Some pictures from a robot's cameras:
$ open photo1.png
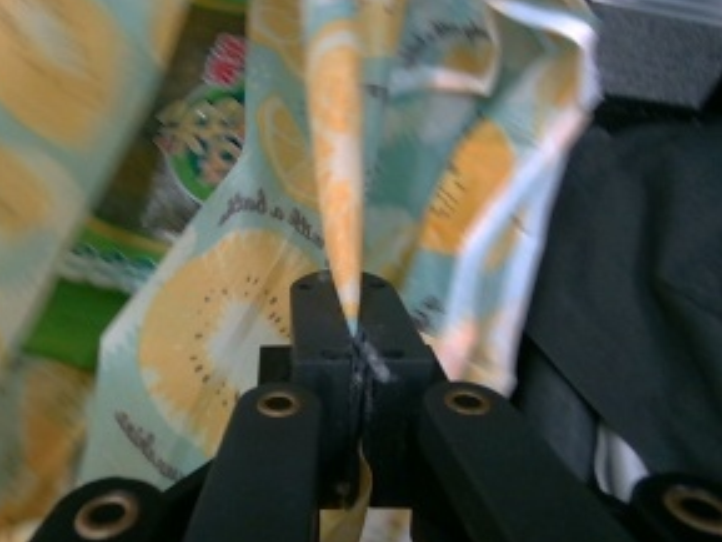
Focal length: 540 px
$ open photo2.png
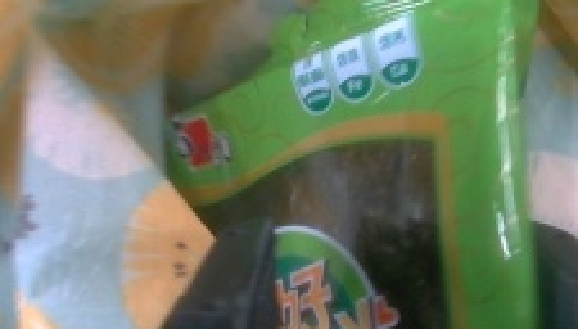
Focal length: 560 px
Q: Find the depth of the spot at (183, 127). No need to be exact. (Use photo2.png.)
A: Approx. 141 mm
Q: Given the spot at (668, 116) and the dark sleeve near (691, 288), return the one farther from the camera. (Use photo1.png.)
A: The spot at (668, 116)
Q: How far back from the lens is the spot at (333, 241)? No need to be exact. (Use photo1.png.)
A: Approx. 97 mm
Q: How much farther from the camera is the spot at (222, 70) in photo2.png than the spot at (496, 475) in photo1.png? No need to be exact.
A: 80 mm
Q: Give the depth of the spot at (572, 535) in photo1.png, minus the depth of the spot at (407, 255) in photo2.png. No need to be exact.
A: -52 mm
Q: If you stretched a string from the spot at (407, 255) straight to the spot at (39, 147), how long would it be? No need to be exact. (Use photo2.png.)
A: Approx. 70 mm
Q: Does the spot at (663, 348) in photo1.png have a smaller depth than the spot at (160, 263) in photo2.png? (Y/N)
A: N
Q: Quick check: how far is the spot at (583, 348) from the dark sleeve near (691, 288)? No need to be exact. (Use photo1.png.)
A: Approx. 48 mm
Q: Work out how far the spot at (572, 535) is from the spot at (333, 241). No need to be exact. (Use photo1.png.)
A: Approx. 60 mm
